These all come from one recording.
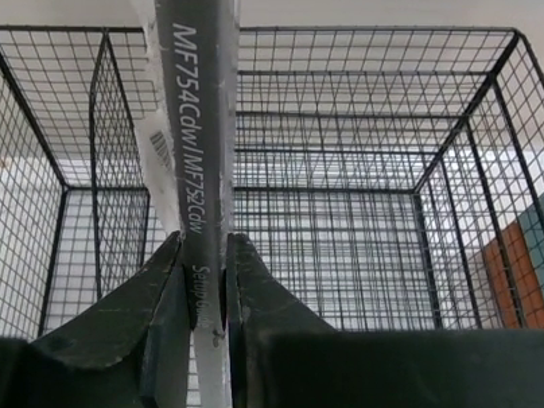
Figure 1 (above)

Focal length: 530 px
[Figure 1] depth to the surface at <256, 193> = 59.5 cm
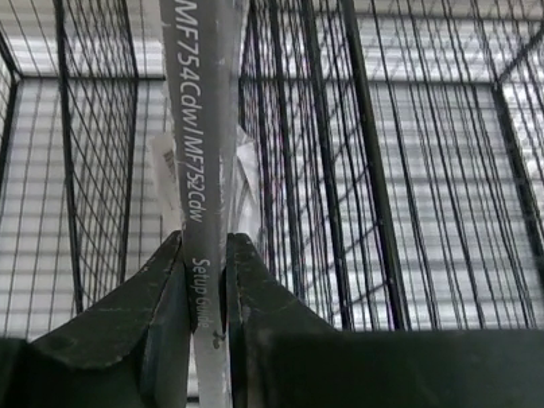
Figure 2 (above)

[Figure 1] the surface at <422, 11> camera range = 43.7 cm
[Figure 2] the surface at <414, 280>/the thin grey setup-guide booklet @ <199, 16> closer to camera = The thin grey setup-guide booklet @ <199, 16>
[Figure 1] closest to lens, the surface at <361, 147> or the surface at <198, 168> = The surface at <198, 168>
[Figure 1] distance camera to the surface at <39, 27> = 40.1 cm
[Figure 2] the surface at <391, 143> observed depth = 42.4 cm
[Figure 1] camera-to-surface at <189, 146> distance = 10.0 cm
